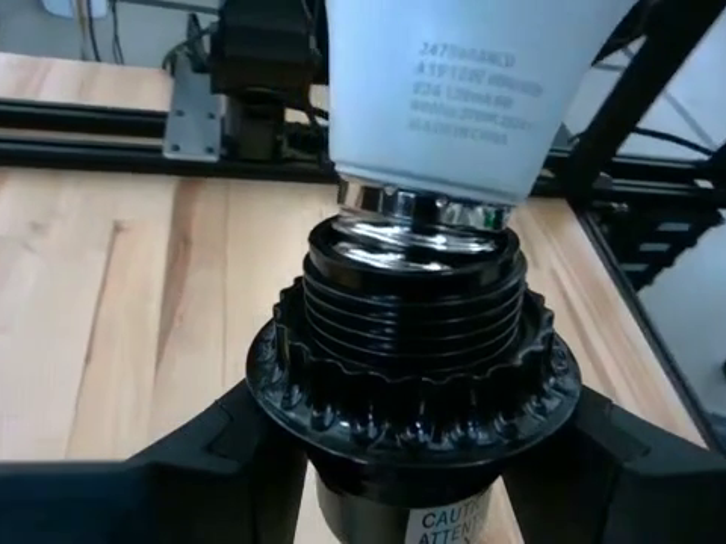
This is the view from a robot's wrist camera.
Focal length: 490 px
Between the lightbulb near column 462, row 91 and pixel column 207, row 381, the one that lies farther from the camera is pixel column 207, row 381.
By my estimate, pixel column 561, row 85 is 6.1 centimetres from the camera.
Along the camera's viewing axis, the black threaded socket near column 413, row 340 is 6.9 centimetres out.
Along the camera's viewing axis, pixel column 182, row 160 is 48.1 centimetres out.
Of pixel column 271, row 174 and pixel column 229, row 508, the more remote from the camera is pixel column 271, row 174.
The range from the camera to pixel column 527, row 129 is 6.2 centimetres.
